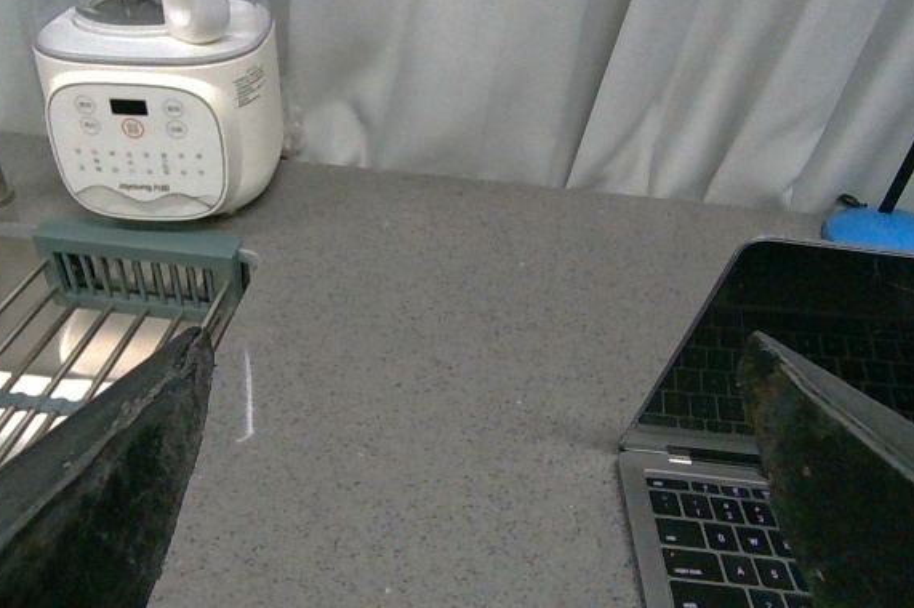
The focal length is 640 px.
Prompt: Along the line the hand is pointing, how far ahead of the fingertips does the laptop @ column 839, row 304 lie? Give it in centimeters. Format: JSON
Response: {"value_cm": 16.8}

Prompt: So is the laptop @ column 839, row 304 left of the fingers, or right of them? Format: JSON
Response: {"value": "right"}

